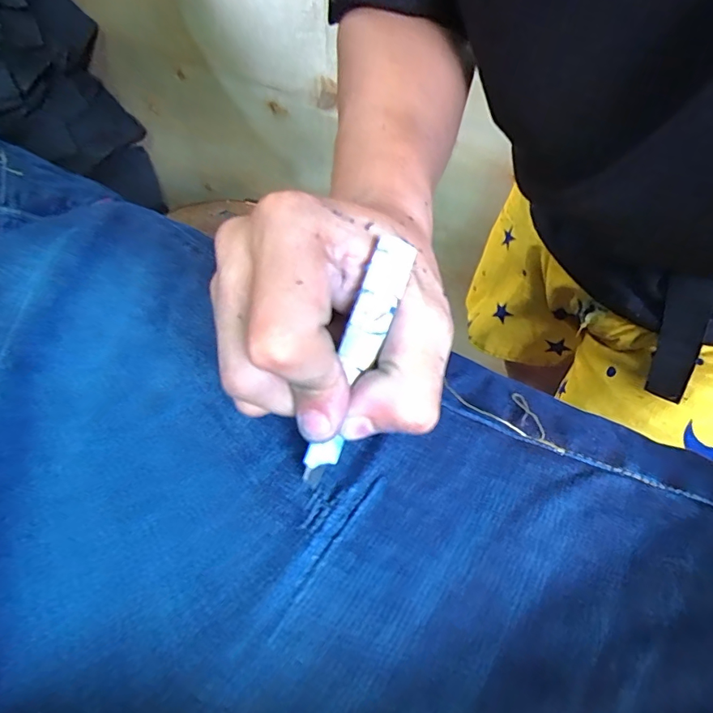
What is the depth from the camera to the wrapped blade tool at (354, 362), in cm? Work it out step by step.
Edges: (401, 239), (309, 482)
Real size across the view: about 9.1 cm
Apparent size = sqrt((401 - 309)^2 + (482 - 239)^2) = 260 px
Focal length: about 450 px
Depth = focal length * real size / apparent size = 450 * 9.1 / 260 = 15.8 cm
